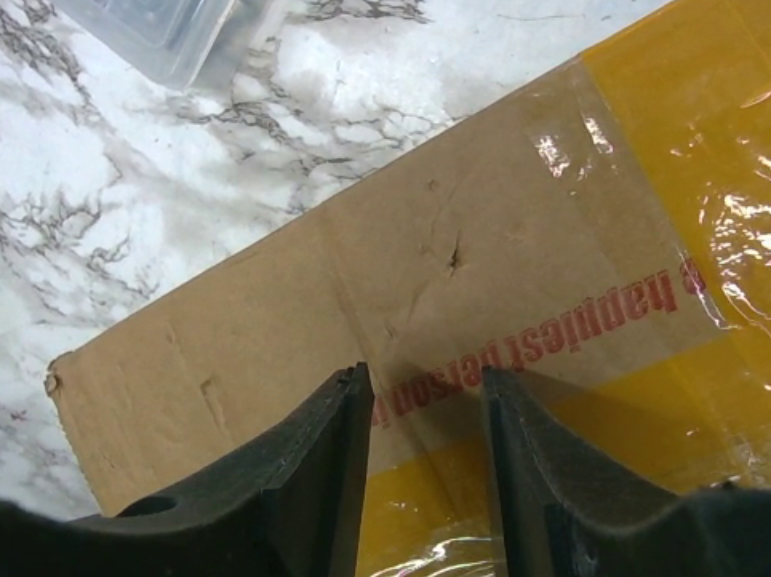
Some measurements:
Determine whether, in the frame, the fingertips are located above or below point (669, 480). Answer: above
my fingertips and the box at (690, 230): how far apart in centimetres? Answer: 6.9 cm
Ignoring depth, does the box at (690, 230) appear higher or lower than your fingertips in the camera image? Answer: higher
